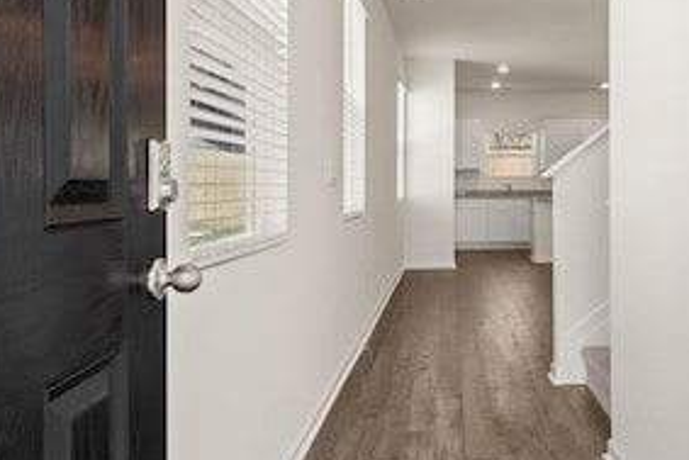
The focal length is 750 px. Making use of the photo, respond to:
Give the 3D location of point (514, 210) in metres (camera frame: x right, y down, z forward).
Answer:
(2.62, -0.30, 11.25)

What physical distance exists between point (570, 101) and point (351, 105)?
7751mm

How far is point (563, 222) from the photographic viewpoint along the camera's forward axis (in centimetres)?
370

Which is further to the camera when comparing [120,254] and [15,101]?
[120,254]

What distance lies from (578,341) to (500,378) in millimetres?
453

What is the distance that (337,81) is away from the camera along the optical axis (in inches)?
146

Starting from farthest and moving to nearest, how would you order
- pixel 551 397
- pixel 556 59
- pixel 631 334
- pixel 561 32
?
pixel 556 59
pixel 561 32
pixel 551 397
pixel 631 334

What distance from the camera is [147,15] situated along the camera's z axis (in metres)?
1.09

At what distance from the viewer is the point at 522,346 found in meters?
4.61

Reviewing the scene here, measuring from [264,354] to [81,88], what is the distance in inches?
59.6

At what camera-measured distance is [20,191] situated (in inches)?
30.9

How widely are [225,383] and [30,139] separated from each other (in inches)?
48.7

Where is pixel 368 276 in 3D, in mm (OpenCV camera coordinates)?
(194, 315, 5312)

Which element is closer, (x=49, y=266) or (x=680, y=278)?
(x=49, y=266)

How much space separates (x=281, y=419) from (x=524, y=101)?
9.81 metres

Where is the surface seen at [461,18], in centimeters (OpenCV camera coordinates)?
(107, -192, 666)

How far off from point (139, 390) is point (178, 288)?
0.50 ft

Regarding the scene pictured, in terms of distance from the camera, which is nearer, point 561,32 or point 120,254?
point 120,254

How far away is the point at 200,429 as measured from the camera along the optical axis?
178 cm

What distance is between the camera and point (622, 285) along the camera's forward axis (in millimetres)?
2499

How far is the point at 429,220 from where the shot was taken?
9115mm

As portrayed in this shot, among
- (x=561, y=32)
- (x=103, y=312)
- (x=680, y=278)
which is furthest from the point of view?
(x=561, y=32)

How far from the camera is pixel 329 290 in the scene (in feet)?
11.9
